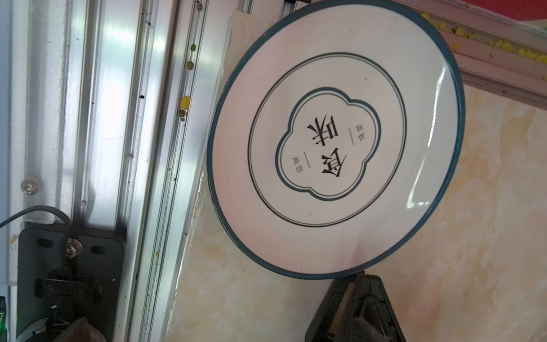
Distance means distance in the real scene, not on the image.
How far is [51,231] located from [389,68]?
0.808 ft

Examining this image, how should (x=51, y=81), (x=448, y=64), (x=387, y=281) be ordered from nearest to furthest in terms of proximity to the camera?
1. (x=51, y=81)
2. (x=448, y=64)
3. (x=387, y=281)

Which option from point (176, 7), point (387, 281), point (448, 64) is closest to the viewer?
point (176, 7)

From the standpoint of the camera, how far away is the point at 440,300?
30.1cm

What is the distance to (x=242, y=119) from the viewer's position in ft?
0.593

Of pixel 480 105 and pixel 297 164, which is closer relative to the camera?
pixel 297 164

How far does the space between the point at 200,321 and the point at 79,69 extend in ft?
0.661

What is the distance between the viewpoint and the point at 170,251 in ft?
0.680

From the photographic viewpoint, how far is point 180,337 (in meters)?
0.229

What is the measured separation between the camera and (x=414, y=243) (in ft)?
0.888

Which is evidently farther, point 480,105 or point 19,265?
point 480,105

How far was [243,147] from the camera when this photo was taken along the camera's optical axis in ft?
0.622

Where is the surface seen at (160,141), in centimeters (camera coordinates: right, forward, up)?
(-8.4, 19.6, 2.0)

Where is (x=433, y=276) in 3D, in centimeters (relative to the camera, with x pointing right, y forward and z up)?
(14.1, 28.9, -9.0)

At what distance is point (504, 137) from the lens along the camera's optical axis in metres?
0.263

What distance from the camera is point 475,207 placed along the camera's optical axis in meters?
0.277

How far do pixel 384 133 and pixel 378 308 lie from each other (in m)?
0.114

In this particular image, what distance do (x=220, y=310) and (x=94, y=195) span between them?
0.445 feet

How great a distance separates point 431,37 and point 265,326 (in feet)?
0.776

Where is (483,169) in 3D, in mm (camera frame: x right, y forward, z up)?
(166, 267, 1)

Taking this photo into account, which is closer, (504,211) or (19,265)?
(19,265)

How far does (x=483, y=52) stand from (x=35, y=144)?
0.369 m

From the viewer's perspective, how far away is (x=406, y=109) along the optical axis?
0.716 feet
